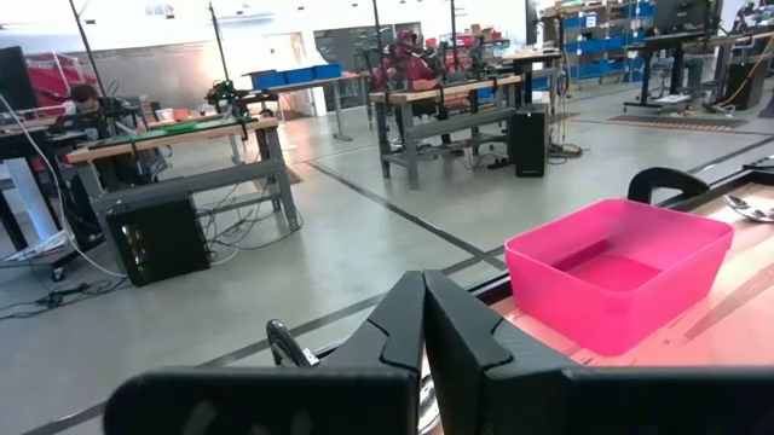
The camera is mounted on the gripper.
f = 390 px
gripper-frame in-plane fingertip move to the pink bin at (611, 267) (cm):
23.8 right, then 14.3 down
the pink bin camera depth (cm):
43.7
